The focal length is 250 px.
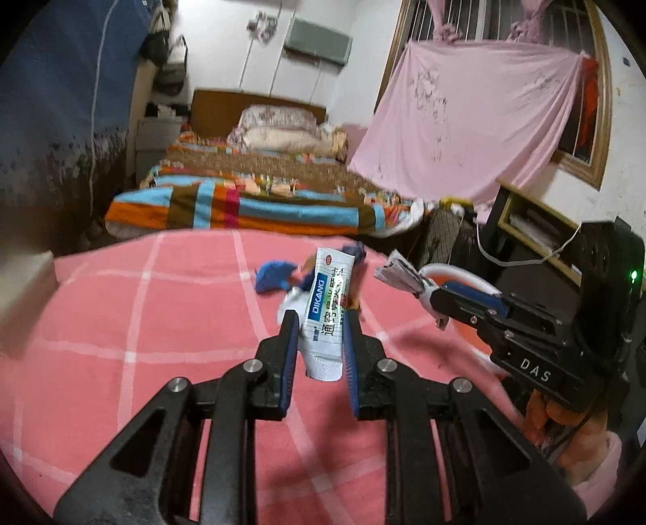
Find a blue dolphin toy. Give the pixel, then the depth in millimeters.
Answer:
[275, 277], 228 millimeters

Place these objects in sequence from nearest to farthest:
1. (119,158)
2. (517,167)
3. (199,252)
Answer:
(199,252) → (517,167) → (119,158)

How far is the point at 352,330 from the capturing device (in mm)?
97

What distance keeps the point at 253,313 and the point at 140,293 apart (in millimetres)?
111

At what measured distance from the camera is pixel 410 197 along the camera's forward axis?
148.3 cm

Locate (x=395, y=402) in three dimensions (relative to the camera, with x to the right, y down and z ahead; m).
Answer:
(0.021, 0.041, 0.059)

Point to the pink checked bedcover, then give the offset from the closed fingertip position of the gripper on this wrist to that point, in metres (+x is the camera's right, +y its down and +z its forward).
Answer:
(162, 347), offset (-0.114, 0.031, 0.016)

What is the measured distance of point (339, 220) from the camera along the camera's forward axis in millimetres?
796

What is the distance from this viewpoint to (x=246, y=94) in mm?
2000

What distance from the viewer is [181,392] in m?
0.060

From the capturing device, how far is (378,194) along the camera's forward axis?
1285 millimetres

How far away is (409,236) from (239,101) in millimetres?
2134

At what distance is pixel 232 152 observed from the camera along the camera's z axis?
1.649 metres

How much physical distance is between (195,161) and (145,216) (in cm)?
80.7

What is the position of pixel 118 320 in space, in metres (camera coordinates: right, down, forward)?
(-0.163, 0.052, 0.149)

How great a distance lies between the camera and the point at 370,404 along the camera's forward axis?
0.062 m

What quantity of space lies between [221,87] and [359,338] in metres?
2.725

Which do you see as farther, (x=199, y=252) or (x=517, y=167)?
(x=517, y=167)

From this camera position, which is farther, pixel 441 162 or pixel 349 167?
pixel 349 167
